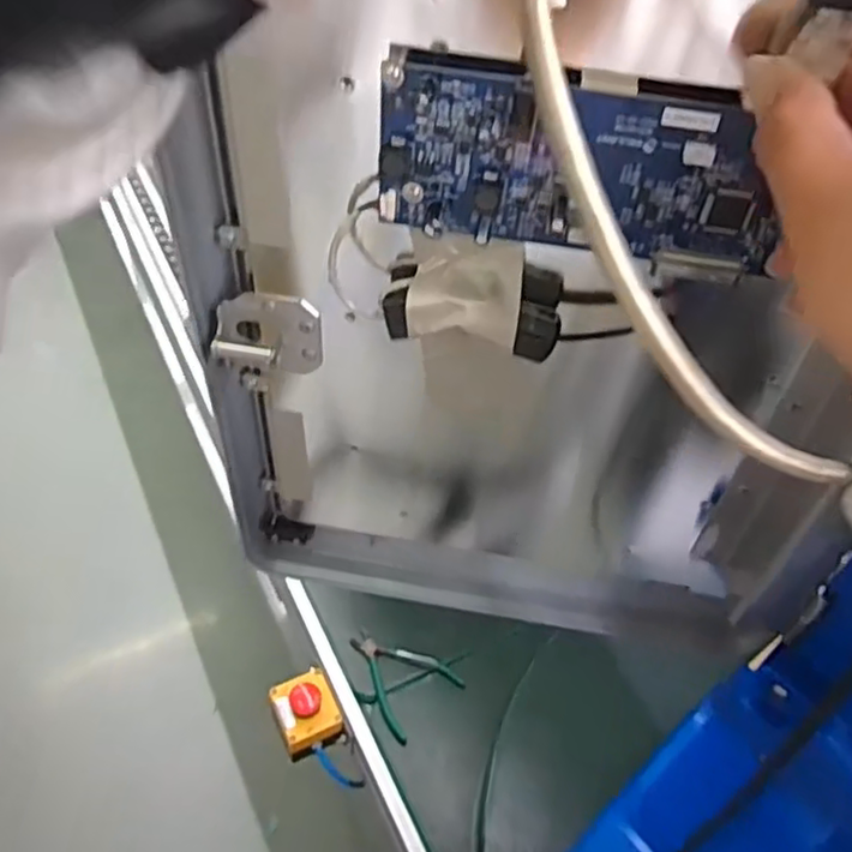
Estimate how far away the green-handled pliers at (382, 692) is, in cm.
100.8
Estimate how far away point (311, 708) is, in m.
0.969
